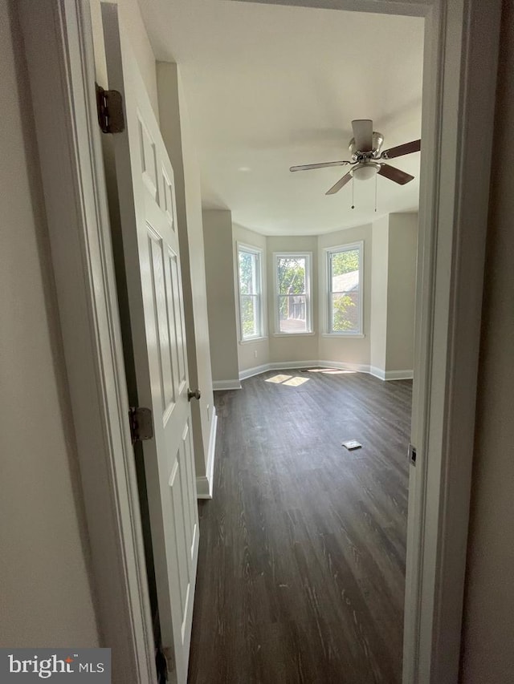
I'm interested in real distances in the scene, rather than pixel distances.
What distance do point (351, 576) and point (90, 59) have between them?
2.19 m

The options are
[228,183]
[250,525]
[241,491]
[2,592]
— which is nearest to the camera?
[2,592]

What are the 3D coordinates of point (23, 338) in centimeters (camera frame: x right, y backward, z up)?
(-41, -51, 1)

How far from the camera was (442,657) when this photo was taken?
89 centimetres

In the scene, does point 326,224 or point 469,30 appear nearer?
point 469,30

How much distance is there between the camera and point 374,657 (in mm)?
1162

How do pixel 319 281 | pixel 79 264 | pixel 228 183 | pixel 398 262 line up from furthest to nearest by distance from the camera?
pixel 319 281, pixel 398 262, pixel 228 183, pixel 79 264

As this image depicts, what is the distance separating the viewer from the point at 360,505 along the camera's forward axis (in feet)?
6.65

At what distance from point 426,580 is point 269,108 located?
8.72ft

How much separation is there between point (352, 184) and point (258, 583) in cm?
371

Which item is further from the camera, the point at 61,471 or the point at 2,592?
the point at 61,471

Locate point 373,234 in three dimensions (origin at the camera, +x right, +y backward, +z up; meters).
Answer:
(2.01, -5.08, 1.87)

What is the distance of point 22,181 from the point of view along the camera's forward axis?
53 centimetres

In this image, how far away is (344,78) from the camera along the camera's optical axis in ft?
5.90

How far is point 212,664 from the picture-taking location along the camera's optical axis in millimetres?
1157

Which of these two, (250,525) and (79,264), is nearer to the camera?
(79,264)

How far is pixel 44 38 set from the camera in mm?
535

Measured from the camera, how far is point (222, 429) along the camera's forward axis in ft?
10.9

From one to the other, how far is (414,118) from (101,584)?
10.3 feet

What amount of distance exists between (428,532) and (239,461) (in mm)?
1986

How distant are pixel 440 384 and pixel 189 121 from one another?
2430 mm

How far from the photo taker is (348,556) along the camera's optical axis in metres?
1.62

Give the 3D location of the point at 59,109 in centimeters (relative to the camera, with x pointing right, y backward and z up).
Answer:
(-37, -56, 44)
